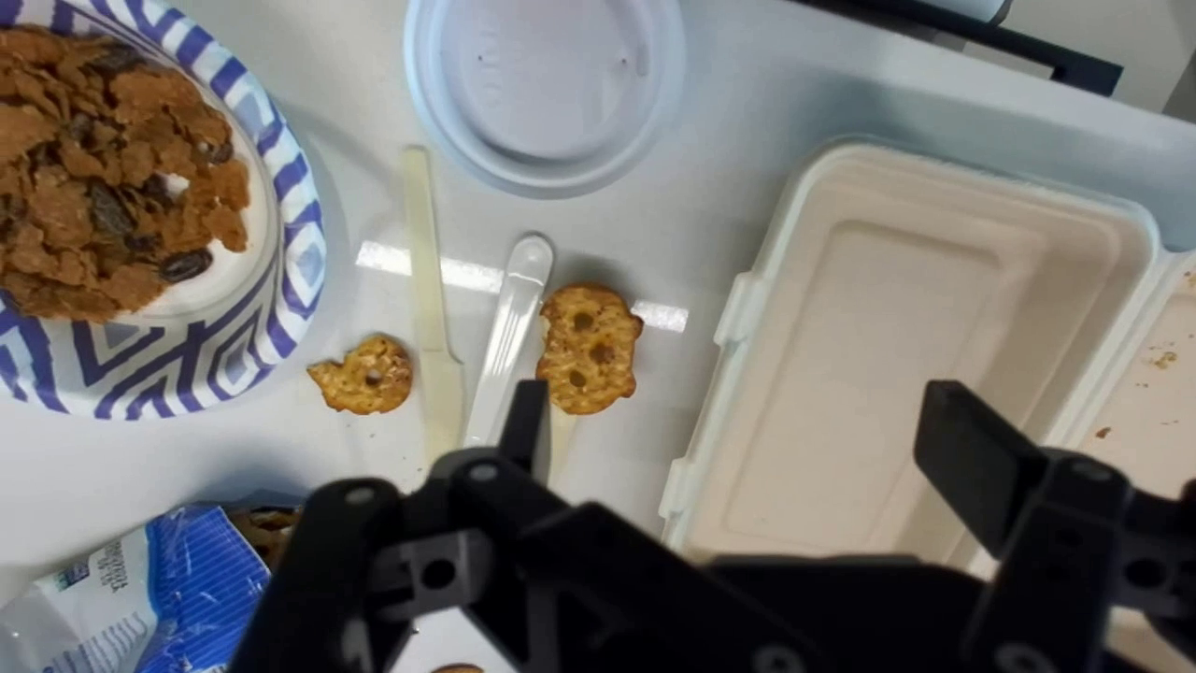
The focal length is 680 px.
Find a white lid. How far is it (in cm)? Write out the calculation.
Pixel: (547, 173)
Edge pixels: (414, 99), (680, 99)
Size in pixels = 680 - 414 = 266 px
Real size: about 9.3 cm
Distance from the camera = focal length * real size / size in pixels = 680 * 9.3 / 266 = 23.8 cm
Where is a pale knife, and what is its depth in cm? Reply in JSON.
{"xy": [424, 271], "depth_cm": 27.4}
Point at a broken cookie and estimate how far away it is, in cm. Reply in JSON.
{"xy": [364, 377], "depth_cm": 28.7}
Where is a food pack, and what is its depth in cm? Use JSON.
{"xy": [842, 375], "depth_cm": 30.5}
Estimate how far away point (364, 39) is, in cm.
23.7
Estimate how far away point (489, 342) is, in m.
0.288
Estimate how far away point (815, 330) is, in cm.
29.5
